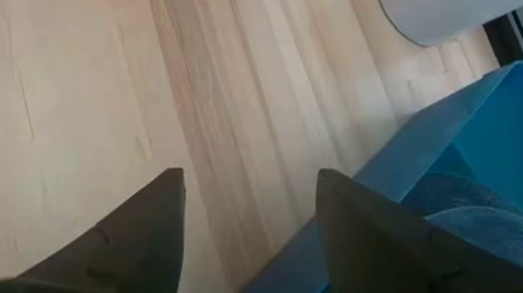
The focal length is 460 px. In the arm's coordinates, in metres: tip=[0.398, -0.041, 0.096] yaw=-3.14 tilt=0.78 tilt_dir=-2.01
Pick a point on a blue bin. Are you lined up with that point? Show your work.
Blue bin: at (497, 178)
Going straight down, the gripper lands at: (140, 225)
Gap right in the image ≈ 0.230 m
Gap up in the image ≈ 0.037 m
Image right, in the arm's axes = (cos(yaw), sin(yaw)) = (cos(-3.14), sin(-3.14)) = (-1.000, -0.002)
Image up, in the arm's axes = (-sin(yaw), cos(yaw)) = (0.002, -1.000)
Move = gap right × image right + gap up × image up = 0.230 × (-1.000, -0.002) + 0.037 × (0.002, -1.000) = (-0.230, -0.037) m
New position = tip + move = (0.398, -0.041) + (-0.230, -0.037) = (0.168, -0.078) m
Distance to move = √((-0.230)² + (-0.037)²) = 0.233 m
Lined up (within 0.02 m)? 0.233 ≥ 0.02, so no
